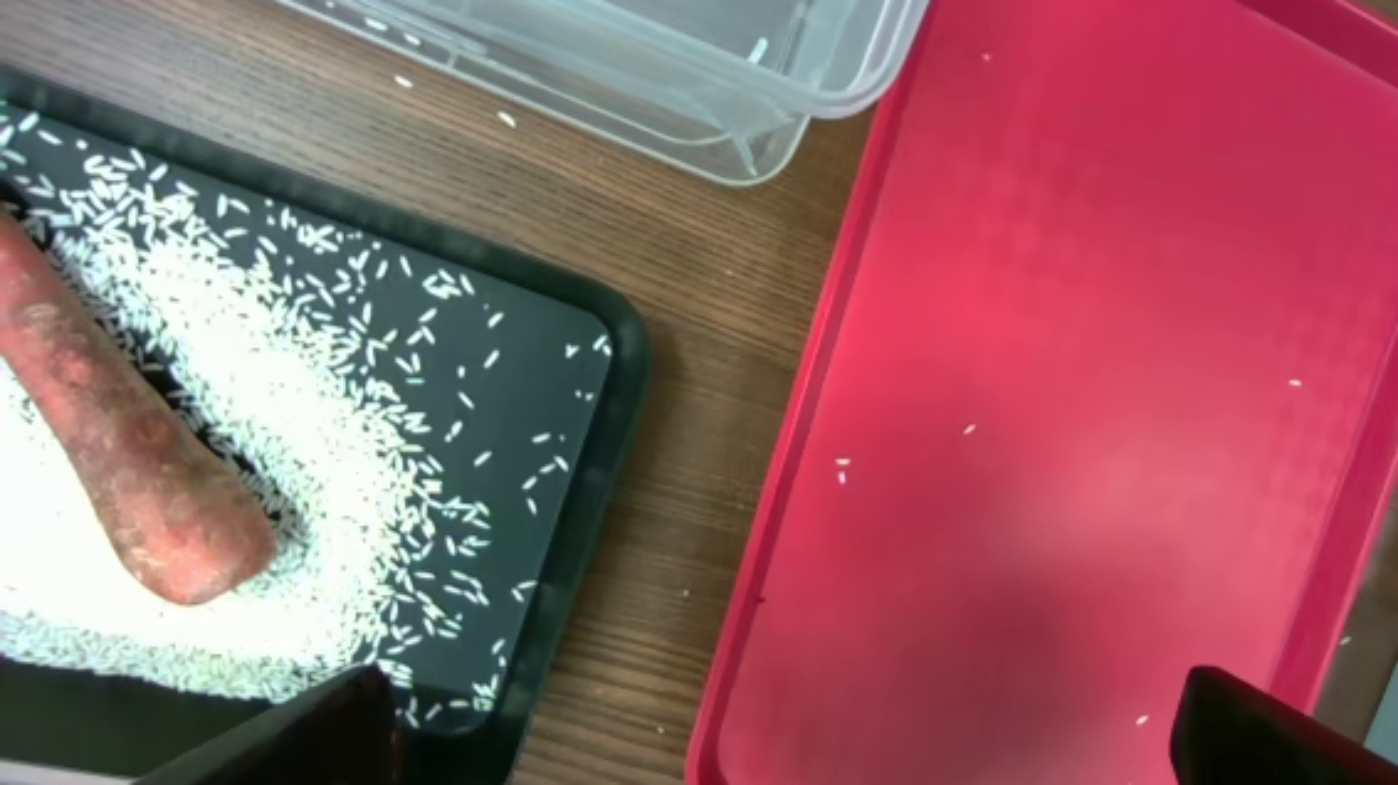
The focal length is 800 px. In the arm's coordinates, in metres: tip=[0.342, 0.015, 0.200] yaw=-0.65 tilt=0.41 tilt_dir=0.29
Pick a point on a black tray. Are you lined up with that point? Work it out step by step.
Black tray: pixel (85, 722)
Going straight down, the gripper lands at: (647, 442)
Gap right in the image ~ -0.179 m
Gap up in the image ~ -0.082 m
Image right, in the arm's axes = (cos(yaw), sin(yaw)) = (cos(-0.65), sin(-0.65)) = (0.796, -0.605)
Image up, in the arm's axes = (-sin(yaw), cos(yaw)) = (0.605, 0.796)
Move = gap right * image right + gap up * image up = -0.179 * (0.796, -0.605) + (-0.082) * (0.605, 0.796) = (-0.192, 0.043) m
Goal = tip + move = (0.342, 0.015) + (-0.192, 0.043) = (0.150, 0.058) m
Distance to move = sqrt((-0.192)**2 + 0.043**2) = 0.197 m
Lined up (within 0.02 m)? 0.197 >= 0.02, so no
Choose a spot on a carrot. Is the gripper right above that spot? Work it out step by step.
Carrot: pixel (184, 519)
Going straight down, the gripper lands at: (647, 442)
Gap right in the image ~ -0.136 m
Gap up in the image ~ -0.013 m
Image right, in the arm's axes = (cos(yaw), sin(yaw)) = (cos(-0.65), sin(-0.65)) = (0.796, -0.605)
Image up, in the arm's axes = (-sin(yaw), cos(yaw)) = (0.605, 0.796)
Move = gap right * image right + gap up * image up = -0.136 * (0.796, -0.605) + (-0.013) * (0.605, 0.796) = (-0.116, 0.072) m
Goal = tip + move = (0.342, 0.015) + (-0.116, 0.072) = (0.226, 0.087) m
Distance to move = sqrt((-0.116)**2 + 0.072**2) = 0.137 m
Lined up (within 0.02 m)? 0.137 >= 0.02, so no
